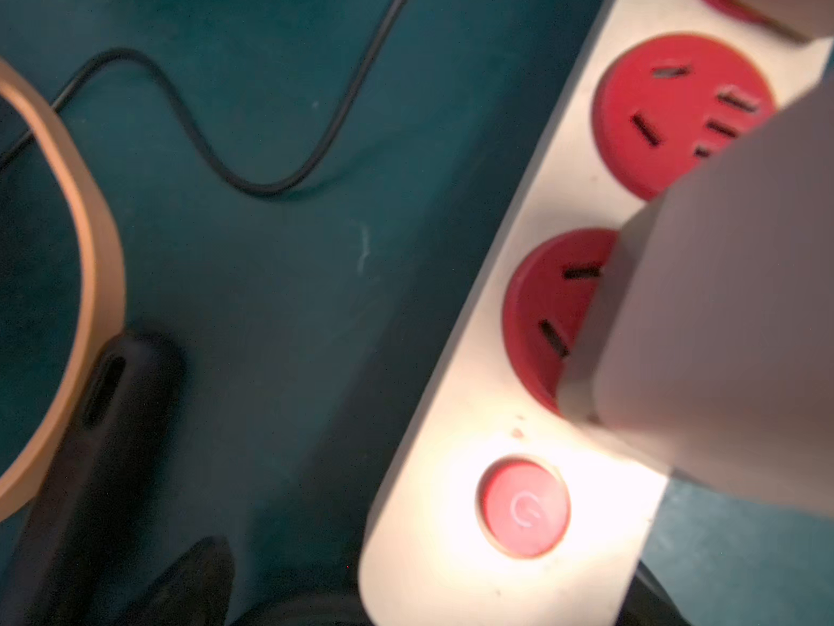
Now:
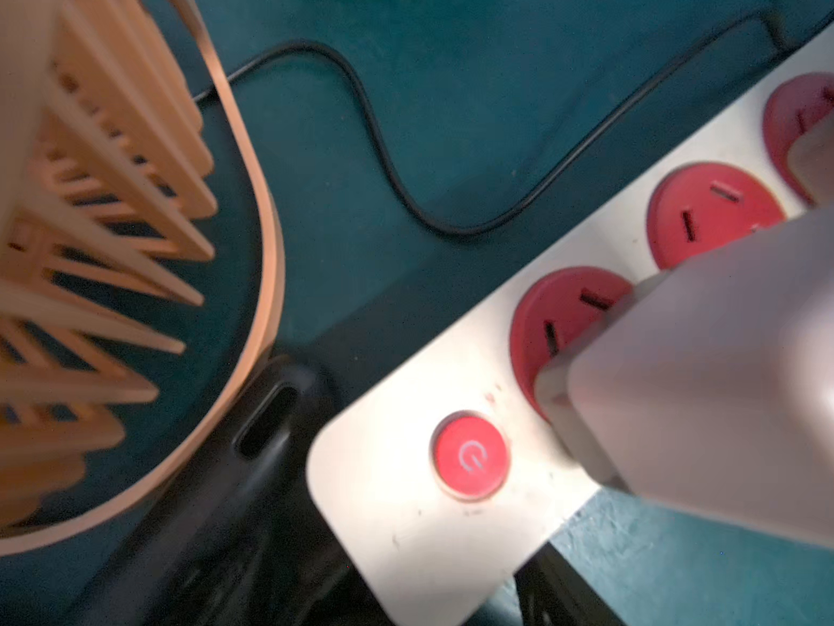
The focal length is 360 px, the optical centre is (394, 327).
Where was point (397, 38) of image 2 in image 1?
[196, 24]
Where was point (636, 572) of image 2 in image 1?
hidden
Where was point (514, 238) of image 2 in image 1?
[332, 175]
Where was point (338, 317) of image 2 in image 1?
[179, 297]
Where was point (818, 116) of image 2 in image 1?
out of view
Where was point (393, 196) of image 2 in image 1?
[213, 172]
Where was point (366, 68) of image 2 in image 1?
[173, 62]
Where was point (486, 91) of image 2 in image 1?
[285, 44]
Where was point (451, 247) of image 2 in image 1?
[273, 203]
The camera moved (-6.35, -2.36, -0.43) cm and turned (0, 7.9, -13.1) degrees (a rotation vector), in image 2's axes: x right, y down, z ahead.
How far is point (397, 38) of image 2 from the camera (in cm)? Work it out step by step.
In image 1: (196, 24)
Lens distortion: small, but non-square pixels can throw off triangulation
Estimated depth ≈ 12.3 cm
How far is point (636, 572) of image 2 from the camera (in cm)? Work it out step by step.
In image 1: hidden, so can't triangulate
Estimated depth ≈ 10.6 cm
